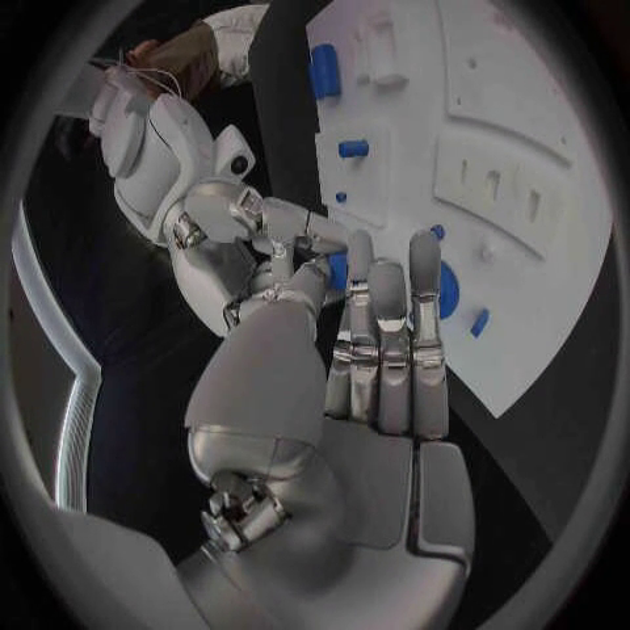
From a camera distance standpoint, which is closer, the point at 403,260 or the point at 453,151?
the point at 453,151

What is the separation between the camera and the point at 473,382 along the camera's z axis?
17.5 cm

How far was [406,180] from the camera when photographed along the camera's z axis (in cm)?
16.5

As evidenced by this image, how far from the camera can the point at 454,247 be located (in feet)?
0.487

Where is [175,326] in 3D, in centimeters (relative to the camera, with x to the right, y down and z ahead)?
(-104.6, 6.0, 105.0)

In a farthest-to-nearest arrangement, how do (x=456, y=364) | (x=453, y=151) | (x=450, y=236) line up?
(x=456, y=364), (x=450, y=236), (x=453, y=151)

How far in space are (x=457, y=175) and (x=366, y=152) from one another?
108mm

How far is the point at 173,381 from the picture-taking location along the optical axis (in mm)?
772

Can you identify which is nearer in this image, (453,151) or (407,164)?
(453,151)

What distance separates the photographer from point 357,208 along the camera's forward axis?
241 mm

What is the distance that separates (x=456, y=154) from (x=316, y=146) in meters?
0.222

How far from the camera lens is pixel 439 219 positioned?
6.01 inches

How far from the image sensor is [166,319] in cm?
112.3

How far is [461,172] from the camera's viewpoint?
0.107 meters

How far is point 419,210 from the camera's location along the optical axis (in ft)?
0.554

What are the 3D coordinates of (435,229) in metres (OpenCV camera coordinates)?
(0.118, -0.071, 0.153)

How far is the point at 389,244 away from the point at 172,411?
3.416 ft

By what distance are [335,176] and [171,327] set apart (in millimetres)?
1391

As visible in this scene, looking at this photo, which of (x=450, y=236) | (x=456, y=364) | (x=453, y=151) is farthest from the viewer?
(x=456, y=364)

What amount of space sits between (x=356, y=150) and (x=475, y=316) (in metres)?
0.199

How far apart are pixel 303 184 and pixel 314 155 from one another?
0.270 feet

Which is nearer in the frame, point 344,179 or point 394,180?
point 394,180

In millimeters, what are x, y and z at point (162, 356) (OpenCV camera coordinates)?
(-1026, 212, 886)
